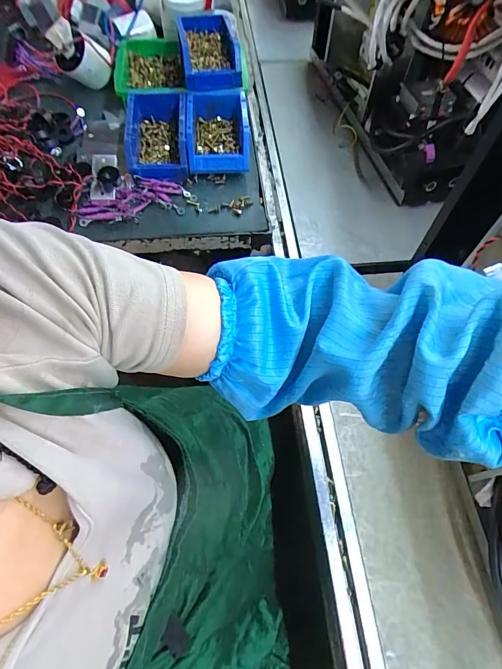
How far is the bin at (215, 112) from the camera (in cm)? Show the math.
Opposite edges: (217, 91), (217, 174)
Actual span ≈ 15.0 cm
Apparent span = 174 - 91 = 83 px
Focal length ≈ 390 px
Distance = focal length * actual span / apparent span = 390 * 15.0 / 83 = 70.5 cm
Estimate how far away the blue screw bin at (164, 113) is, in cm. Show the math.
Opposite edges: (156, 93), (156, 179)
Actual span ≈ 15.5 cm
Apparent span = 179 - 93 = 86 px
Distance = focal length * actual span / apparent span = 390 * 15.5 / 86 = 70.3 cm
